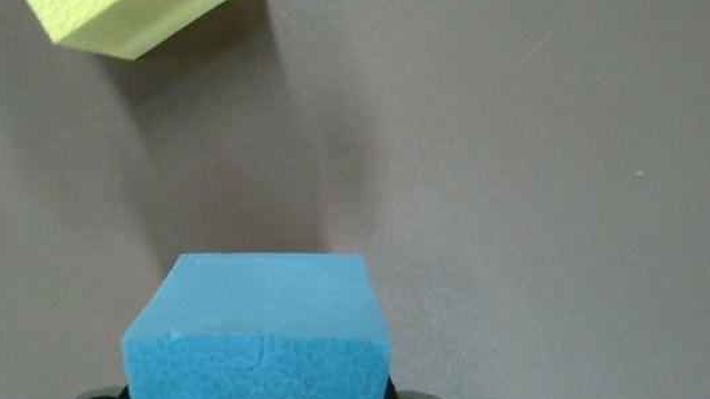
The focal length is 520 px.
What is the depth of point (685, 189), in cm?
20.5
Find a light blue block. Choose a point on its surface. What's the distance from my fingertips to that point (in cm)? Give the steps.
Where the fingertips would meet: pixel (267, 382), depth ≈ 16.4 cm
Light blue block: pixel (259, 354), depth ≈ 11.1 cm
Ahead = object depth − fingertip depth = 11.1 − 16.4 = -5.3 cm
Right of the fingertips ≈ 0.2 cm
Down from the fingertips ≈ -2.6 cm
Total distance = √(ahead² + right² + down²) = √((-5.3)² + 0.2² + (-2.6)²) = 5.9 cm
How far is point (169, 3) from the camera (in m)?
0.163
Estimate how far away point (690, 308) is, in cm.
21.3
